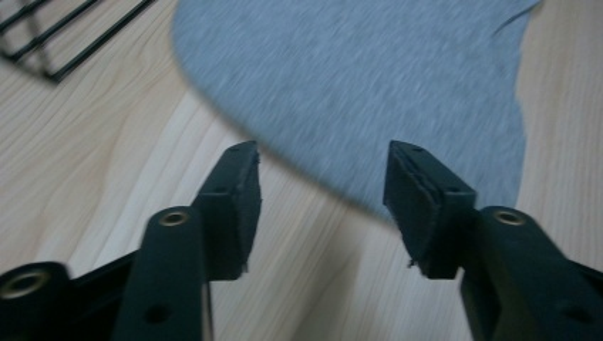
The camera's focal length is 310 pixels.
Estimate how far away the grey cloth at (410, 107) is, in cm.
16.6
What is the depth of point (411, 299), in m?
0.12
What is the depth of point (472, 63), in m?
0.18
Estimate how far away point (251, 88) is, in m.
0.17
